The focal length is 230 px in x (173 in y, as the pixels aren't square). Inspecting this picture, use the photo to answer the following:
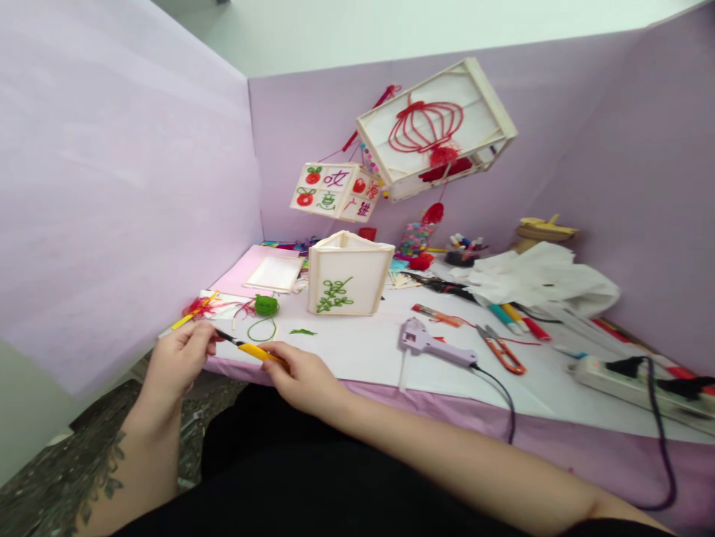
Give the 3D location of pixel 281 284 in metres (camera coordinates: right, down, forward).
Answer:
(-0.184, 0.052, 0.557)

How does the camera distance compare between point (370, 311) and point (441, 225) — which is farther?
point (441, 225)

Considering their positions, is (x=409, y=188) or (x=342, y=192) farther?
(x=409, y=188)

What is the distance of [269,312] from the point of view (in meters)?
0.439

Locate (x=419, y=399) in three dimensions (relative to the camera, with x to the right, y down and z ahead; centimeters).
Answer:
(7.7, 23.3, 35.4)

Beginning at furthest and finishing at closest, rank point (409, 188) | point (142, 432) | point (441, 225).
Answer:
point (441, 225) > point (409, 188) > point (142, 432)

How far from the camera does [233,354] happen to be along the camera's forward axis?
357mm

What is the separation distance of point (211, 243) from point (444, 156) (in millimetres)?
510

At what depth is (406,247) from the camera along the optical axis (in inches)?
31.92

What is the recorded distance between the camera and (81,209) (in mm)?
178

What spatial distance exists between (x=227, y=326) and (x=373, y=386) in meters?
0.280

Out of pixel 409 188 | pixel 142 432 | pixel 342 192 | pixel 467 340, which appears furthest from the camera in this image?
pixel 409 188

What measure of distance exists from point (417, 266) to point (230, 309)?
52.1 cm

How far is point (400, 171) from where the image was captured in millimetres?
503

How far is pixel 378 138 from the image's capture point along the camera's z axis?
19.64 inches

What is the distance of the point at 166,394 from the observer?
0.635ft

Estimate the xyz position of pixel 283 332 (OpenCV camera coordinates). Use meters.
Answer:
(-0.134, 0.159, 0.418)

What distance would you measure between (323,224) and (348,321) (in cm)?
49.2

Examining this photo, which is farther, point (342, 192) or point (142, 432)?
point (342, 192)

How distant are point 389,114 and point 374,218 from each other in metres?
0.373

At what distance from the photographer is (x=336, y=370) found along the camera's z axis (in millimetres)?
361

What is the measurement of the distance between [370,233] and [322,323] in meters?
0.464

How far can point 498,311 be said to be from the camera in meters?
0.577
